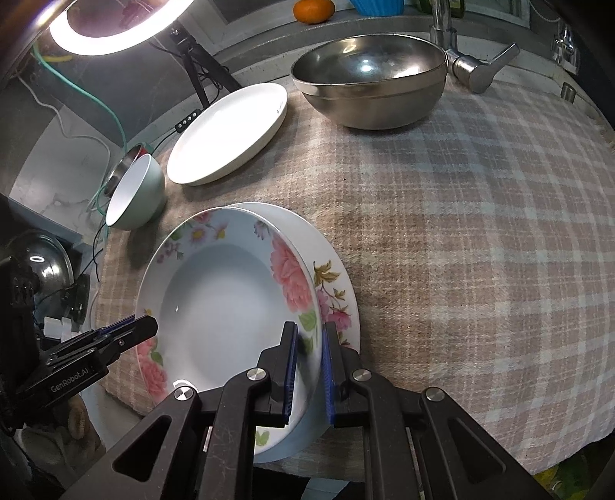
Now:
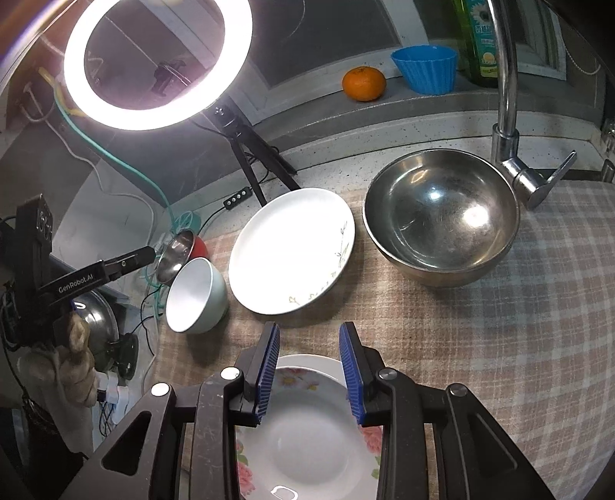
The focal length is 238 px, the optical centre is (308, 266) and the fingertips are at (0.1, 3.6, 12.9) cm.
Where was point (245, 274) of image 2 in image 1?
[183, 163]
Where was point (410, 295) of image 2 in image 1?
[343, 146]
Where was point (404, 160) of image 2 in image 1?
[339, 43]
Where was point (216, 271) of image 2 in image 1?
[155, 163]
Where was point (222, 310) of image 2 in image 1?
[157, 198]
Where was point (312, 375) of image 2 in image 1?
[220, 216]
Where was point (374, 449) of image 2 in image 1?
[296, 307]
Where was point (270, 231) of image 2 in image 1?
[213, 127]
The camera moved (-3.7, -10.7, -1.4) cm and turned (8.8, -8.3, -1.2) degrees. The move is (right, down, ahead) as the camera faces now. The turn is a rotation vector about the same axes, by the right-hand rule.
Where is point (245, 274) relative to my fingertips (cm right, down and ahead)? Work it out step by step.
In image 1: (183, 163)
Lens distortion: too large to triangulate
Depth by eye ≈ 31.3 cm
Right of the camera = (x − centre x) × depth / focal length = (245 − 308) × 31.3 / 238 = -8.3 cm
Down from the camera = (y − centre y) × depth / focal length = (274 − 266) × 31.3 / 238 = 1.1 cm
Offset = (right, down, depth) − fingertips = (-8.3, 1.1, 31.3) − (0.1, 3.6, 12.9) = (-8.4, -2.5, 18.4) cm
Is that point where the fingertips would close? no
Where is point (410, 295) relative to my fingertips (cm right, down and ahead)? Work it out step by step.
In image 1: (343, 146)
Lens distortion: too large to triangulate
Depth by eye ≈ 21.9 cm
Right of the camera ≈ 10.1 cm
Down from the camera ≈ 2.8 cm
Offset = (right, down, depth) − fingertips = (10.1, 2.8, 21.9) − (0.1, 3.6, 12.9) = (10.0, -0.8, 9.0) cm
Is that point where the fingertips would close? no
